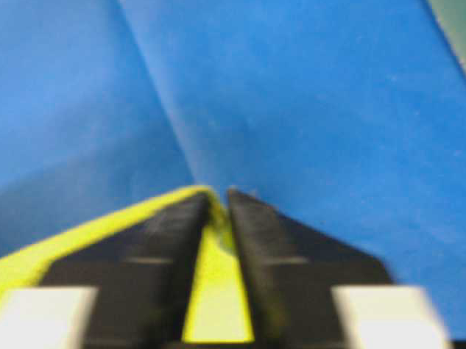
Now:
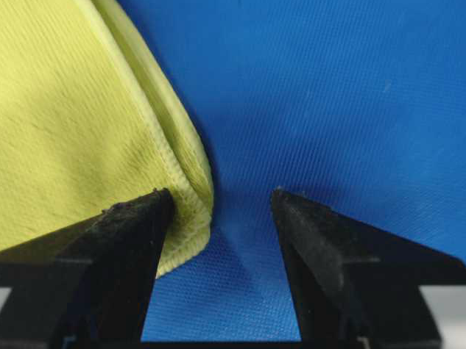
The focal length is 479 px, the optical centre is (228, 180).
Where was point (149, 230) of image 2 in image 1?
on the gripper
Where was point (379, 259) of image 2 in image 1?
on the gripper
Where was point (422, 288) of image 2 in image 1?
on the gripper
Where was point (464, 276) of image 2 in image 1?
on the gripper
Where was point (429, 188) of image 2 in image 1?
out of view
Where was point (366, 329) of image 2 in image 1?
on the gripper
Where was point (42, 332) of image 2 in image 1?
on the gripper
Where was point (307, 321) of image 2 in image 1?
on the gripper
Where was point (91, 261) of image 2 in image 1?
on the gripper
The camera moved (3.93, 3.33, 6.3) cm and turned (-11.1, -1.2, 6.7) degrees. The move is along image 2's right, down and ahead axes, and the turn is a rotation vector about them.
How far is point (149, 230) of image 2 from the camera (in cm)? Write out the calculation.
Match in image 1: it moves with the camera, so can't triangulate
Depth ≈ 13.3 cm
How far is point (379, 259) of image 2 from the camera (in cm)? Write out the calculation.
Match in image 1: it moves with the camera, so can't triangulate
Depth ≈ 8.7 cm
